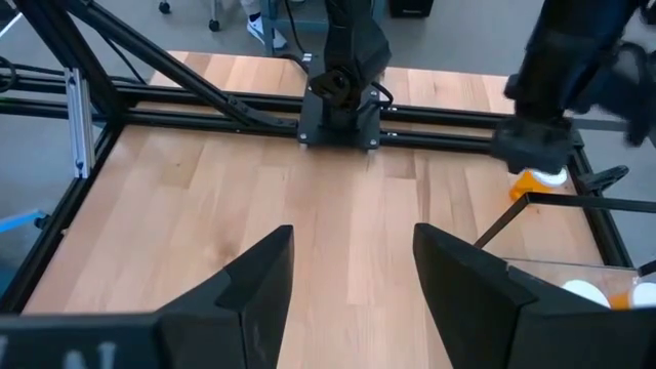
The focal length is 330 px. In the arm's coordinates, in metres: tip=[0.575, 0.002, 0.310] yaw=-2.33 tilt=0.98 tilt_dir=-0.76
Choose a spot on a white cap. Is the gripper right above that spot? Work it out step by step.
White cap: at (584, 286)
Going straight down, the gripper lands at: (331, 363)
Offset right in the image ≈ 0.230 m
Offset up in the image ≈ 0.048 m
Image right, in the arm's axes = (cos(yaw), sin(yaw)) = (cos(-2.33), sin(-2.33)) = (-0.688, -0.725)
Image up, in the arm's axes = (-sin(yaw), cos(yaw)) = (0.725, -0.688)
Move = offset right * image right + offset up * image up = 0.230 * (-0.688, -0.725) + 0.048 * (0.725, -0.688) = (-0.123, -0.200) m
New position = tip + move = (0.575, 0.002) + (-0.123, -0.200) = (0.452, -0.198) m
Distance to move = sqrt((-0.123)^2 + (-0.200)^2) = 0.235 m
Lined up (within 0.02 m)? 0.235 >= 0.02, so no
